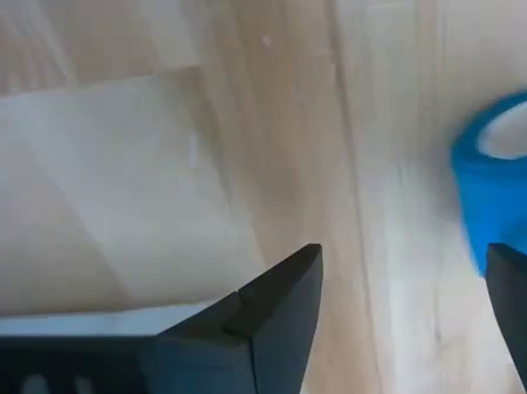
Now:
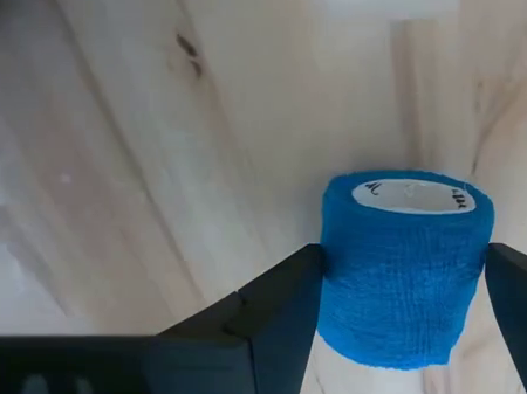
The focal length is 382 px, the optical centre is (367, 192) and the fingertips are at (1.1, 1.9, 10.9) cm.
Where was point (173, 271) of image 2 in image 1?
[344, 186]
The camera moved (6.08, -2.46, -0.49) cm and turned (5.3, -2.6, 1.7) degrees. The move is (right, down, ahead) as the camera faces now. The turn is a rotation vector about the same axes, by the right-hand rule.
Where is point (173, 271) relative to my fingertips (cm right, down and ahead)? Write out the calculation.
Match in image 1: (344, 186)
Lens distortion: small
With the camera's turn undone = (344, 186) rotated by (-5.3, 2.6, -1.7) degrees = (362, 222)
Disparity in x = 362 - 173 = 189 px
Pixels from centre = 362 - 367 = -5 px
Depth = (focal length * move right - pixels from centre * move ahead) / disparity = (382 * 6.08 - (-5) * (-0.49)) / 189 = (2322.56 - 2.45) / 189 = 2320.11 / 189 = 12.3 cm
Right of the camera = (x - centre x) * depth / focal length = (173 - 367) * 12.3 / 382 = -6.2 cm
Down from the camera = (y - centre y) * depth / focal length = (271 - 192) * 12.3 / 382 = 2.5 cm
Offset = (right, down, depth) - fingertips = (-6.2, 2.5, 12.3) - (1.1, 1.9, 10.9) = (-7.3, 0.6, 1.4) cm
Would closing now pinch that exact spot? no
